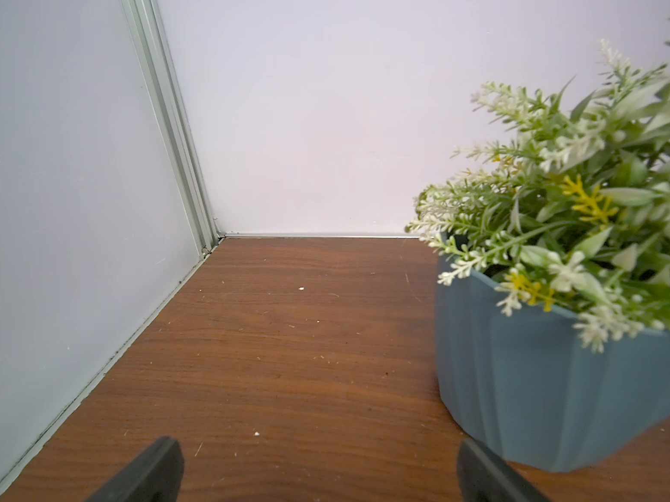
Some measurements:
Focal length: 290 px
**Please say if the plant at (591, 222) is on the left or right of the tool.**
right

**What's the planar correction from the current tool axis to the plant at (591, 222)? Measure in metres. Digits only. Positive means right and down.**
(0.109, -0.055)

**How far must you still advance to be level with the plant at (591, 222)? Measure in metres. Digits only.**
0.048

